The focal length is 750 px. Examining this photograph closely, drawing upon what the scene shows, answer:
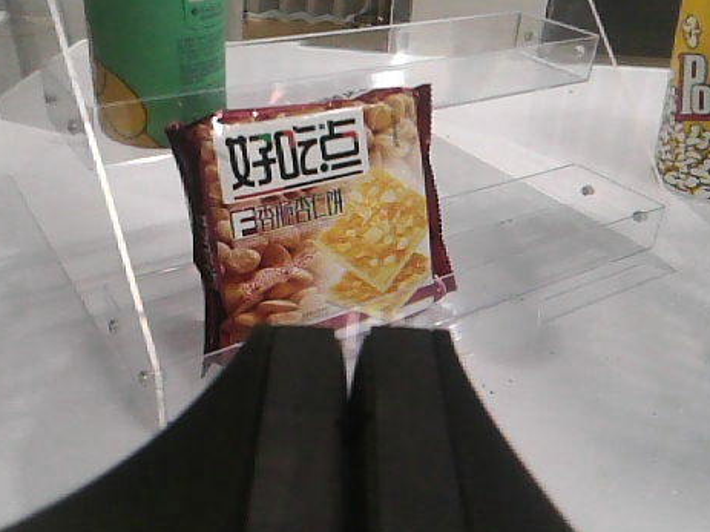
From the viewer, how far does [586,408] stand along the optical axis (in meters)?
0.374

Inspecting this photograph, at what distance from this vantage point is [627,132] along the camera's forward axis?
0.705 m

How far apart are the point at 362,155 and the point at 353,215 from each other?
3.0cm

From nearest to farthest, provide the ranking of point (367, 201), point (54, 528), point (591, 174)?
point (54, 528)
point (367, 201)
point (591, 174)

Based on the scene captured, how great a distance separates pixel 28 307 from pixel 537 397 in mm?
277

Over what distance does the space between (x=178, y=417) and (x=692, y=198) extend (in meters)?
0.572

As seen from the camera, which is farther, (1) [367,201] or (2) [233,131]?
(1) [367,201]

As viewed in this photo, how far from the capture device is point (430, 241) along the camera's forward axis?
410mm

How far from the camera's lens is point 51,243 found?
0.478 metres

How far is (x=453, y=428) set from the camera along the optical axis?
0.296 ft

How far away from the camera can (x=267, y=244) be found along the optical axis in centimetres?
35.2

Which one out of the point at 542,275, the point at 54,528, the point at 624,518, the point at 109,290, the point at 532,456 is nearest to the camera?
the point at 54,528

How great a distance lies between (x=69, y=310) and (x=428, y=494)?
14.91 inches

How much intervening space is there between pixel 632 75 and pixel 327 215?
0.627 m

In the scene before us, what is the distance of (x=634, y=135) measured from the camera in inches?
27.47

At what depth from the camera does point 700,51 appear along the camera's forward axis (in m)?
0.532

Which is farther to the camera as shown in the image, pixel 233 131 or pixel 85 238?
pixel 85 238

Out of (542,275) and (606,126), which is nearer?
(542,275)

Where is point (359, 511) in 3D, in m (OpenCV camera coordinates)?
(0.000, 0.024, 0.076)

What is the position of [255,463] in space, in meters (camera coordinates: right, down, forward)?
(-0.010, 0.021, 0.081)

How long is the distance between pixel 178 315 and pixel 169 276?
0.042m

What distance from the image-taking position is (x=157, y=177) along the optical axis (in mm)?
570

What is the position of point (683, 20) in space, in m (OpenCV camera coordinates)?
(0.239, -0.179, 0.542)
